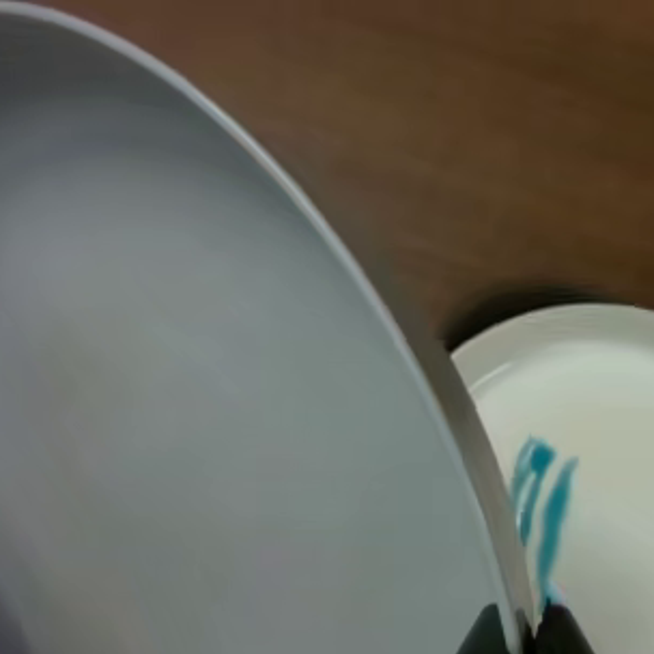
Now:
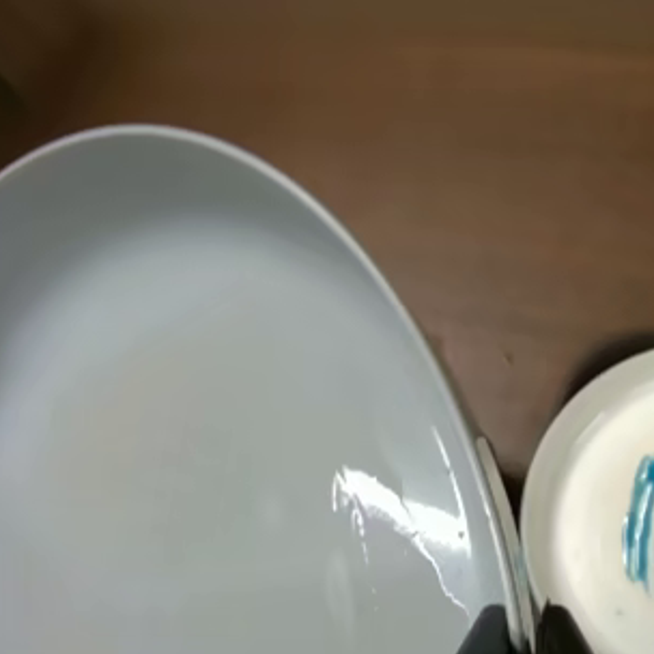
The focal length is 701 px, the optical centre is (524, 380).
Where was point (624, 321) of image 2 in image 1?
[517, 269]
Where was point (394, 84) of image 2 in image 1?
out of view
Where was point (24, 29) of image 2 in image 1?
out of view
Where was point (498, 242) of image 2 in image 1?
[365, 145]
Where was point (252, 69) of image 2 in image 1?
out of view
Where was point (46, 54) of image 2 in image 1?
out of view
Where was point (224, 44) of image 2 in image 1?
out of view
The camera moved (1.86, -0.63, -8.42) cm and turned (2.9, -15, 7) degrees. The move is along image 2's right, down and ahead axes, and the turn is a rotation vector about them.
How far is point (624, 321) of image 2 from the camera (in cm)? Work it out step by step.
In image 1: (517, 269)
Lens distortion: small
Without the rotation = (517, 269) rotated by (-2.9, 15, -7) degrees = (691, 293)
Disparity in x = 691 - 624 = 67 px
Pixels from centre = 691 - 524 = 167 px
Depth = (focal length × move right - pixels from centre × move ahead) / disparity = (701 × 1.86 - 167 × (-8.42)) / 67 = (1303.86 - (-1406.14)) / 67 = 2710 / 67 = 40.4 cm
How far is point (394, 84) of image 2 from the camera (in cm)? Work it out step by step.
In image 1: out of view, so can't triangulate
Depth by eye ≈ 53.1 cm
